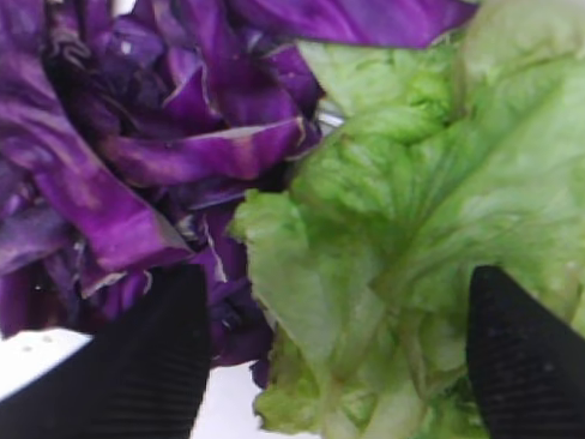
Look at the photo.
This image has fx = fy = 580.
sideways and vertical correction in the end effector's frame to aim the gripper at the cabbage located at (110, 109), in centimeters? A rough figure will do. left: 6, up: 3
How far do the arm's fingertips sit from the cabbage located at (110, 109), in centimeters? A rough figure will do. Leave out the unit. 7
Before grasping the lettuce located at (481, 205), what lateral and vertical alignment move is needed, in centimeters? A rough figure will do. right: 3, up: 2
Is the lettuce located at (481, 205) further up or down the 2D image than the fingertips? up
